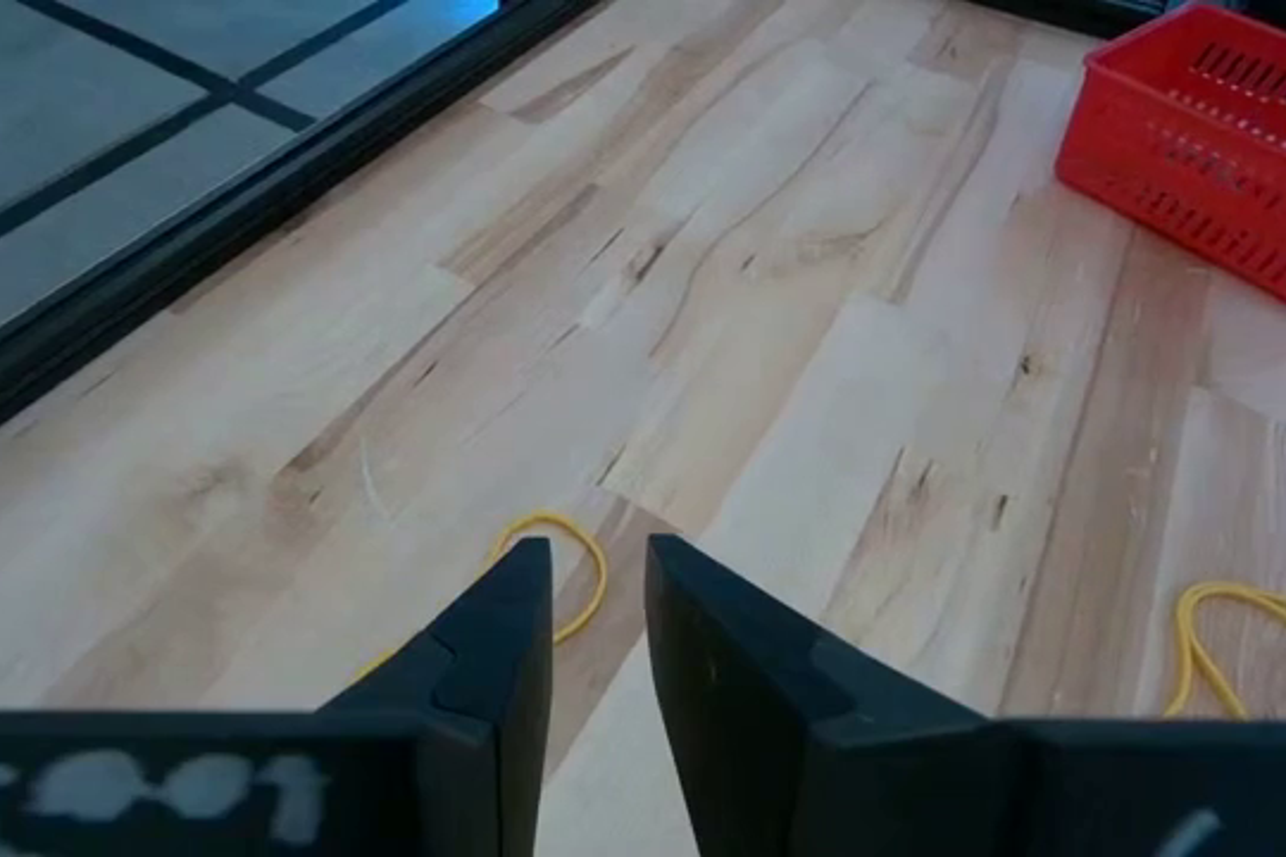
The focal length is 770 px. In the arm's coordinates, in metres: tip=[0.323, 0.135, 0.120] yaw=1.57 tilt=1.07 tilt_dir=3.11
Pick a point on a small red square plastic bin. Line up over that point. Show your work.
Small red square plastic bin: at (1180, 134)
Going straight down, the gripper lands at: (551, 821)
Offset right in the image ≈ 0.274 m
Offset up in the image ≈ 0.261 m
Image right, in the arm's axes = (cos(yaw), sin(yaw)) = (cos(1.57), sin(1.57)) = (0.001, 1.000)
Image up, in the arm's axes = (-sin(yaw), cos(yaw)) = (-1.000, 0.001)
Move = offset right · image right + offset up · image up = 0.274 · (0.001, 1.000) + 0.261 · (-1.000, 0.001) = (-0.261, 0.274) m
New position = tip + move = (0.323, 0.135) + (-0.261, 0.274) = (0.062, 0.409) m
Distance to move = √((-0.261)² + 0.274²) = 0.378 m
Lined up to begin with (within 0.02 m)? 0.378 ≥ 0.02, so no
